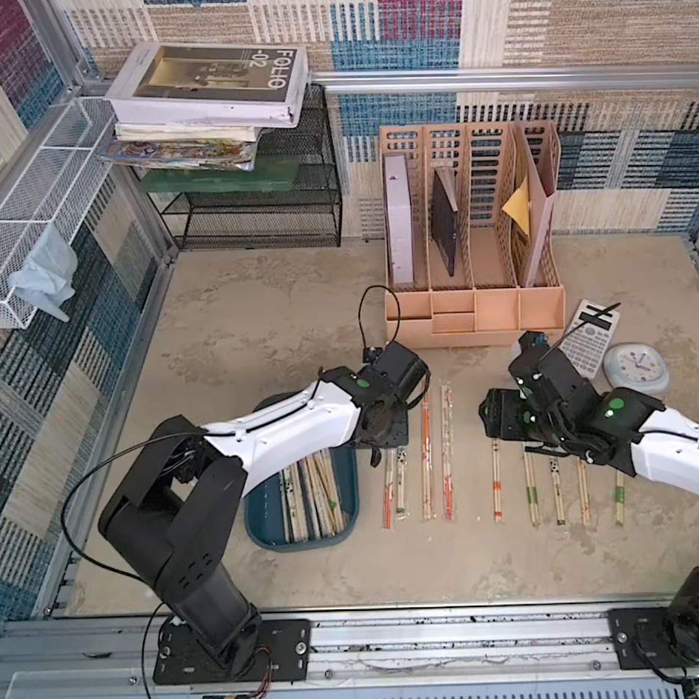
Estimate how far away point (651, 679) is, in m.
0.732
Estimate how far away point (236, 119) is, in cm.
83.3
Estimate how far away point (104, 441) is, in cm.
100.8
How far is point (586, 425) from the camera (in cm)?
59.4
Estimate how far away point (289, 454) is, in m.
0.550
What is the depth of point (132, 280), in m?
1.144
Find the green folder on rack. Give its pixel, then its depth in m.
(271, 175), 1.049 m
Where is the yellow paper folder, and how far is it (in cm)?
(516, 206), 91.9 cm
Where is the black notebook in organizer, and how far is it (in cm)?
(443, 190), 107.0 cm
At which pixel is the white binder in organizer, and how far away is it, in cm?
(397, 187), 103.9 cm
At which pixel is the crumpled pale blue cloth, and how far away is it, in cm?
(47, 278), 67.6 cm
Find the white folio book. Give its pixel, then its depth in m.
(246, 86), 0.847 m
